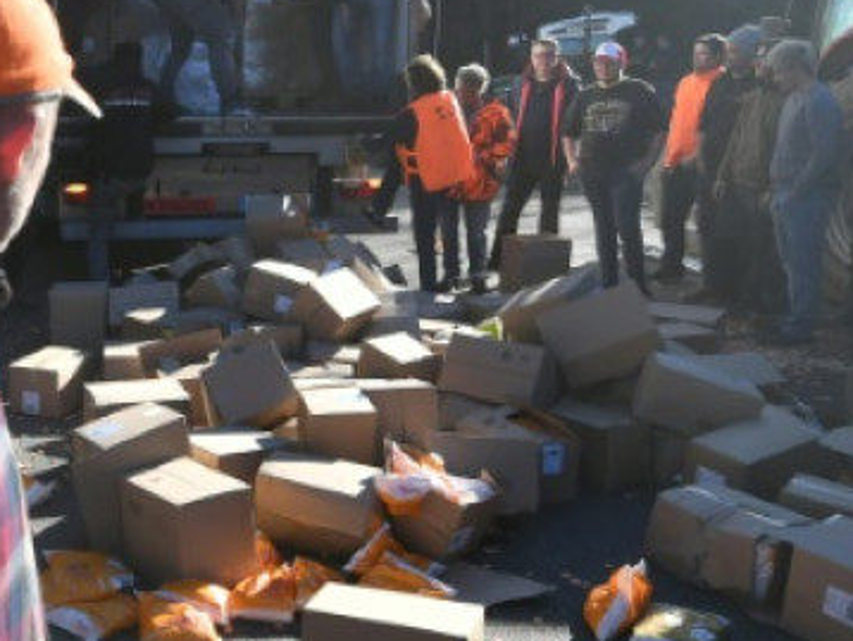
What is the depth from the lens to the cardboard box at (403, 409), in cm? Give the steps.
Edge pixels: (358, 388), (436, 388)
Physical size across the line of sight ≈ 32.7 cm
Apparent size = 436 − 358 = 78 px
Focal length ≈ 1320 px
Depth = focal length × physical size ÷ apparent size = 1320 × 32.7 ÷ 78 = 553.4 cm
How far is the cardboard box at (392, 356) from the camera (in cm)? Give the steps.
Edge pixels: (357, 358), (438, 361)
Physical size across the line of sight ≈ 38.0 cm
Apparent size = √((438 − 357)² + (361 − 358)²) = 81 px
Depth = focal length × physical size ÷ apparent size = 1320 × 38.0 ÷ 81 = 619.3 cm
